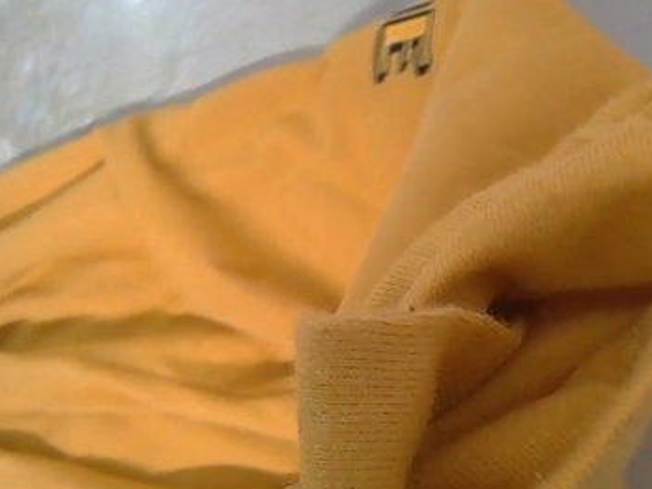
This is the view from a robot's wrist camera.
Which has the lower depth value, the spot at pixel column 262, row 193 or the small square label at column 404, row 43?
The small square label at column 404, row 43
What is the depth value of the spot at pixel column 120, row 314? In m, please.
~0.302 meters
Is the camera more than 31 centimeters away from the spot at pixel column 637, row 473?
No
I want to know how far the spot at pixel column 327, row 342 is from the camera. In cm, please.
~6.2 centimeters
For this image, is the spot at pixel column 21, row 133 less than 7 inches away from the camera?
No
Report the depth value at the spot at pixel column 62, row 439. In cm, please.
~32.1 centimeters
